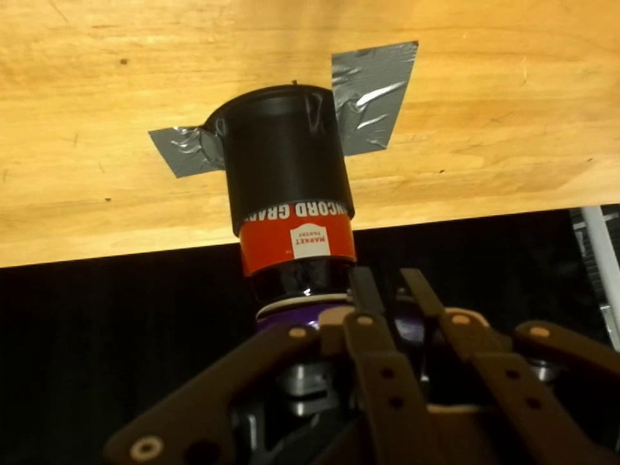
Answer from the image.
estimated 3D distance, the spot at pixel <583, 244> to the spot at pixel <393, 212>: 0.532 meters
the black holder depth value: 0.278 meters
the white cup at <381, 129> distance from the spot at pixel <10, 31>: no white cup in this image
